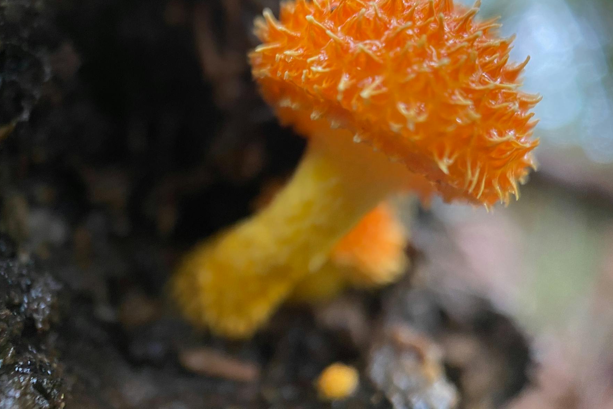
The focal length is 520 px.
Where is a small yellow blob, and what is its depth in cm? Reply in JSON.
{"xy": [337, 381], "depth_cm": 5.4}
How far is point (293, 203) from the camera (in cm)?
5.4
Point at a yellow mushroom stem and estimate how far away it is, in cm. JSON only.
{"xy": [284, 237], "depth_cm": 5.4}
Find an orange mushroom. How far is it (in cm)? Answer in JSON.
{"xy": [358, 130], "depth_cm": 4.1}
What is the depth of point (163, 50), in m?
0.07
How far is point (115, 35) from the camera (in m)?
0.07
